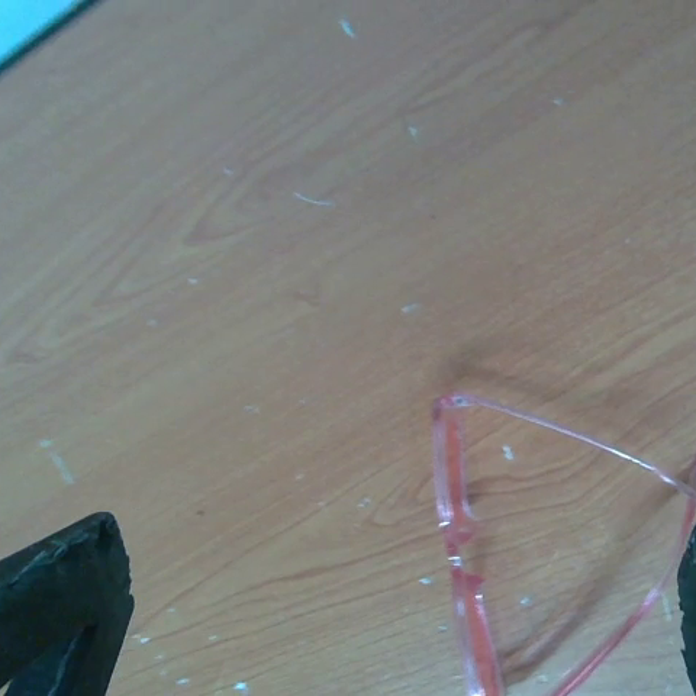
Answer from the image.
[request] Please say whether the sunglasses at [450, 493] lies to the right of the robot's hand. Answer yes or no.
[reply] yes
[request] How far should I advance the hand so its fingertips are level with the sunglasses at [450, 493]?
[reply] ~14.5 centimetres
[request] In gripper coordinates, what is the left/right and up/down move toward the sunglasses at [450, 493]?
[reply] right: 2.4 centimetres, down: 12.2 centimetres
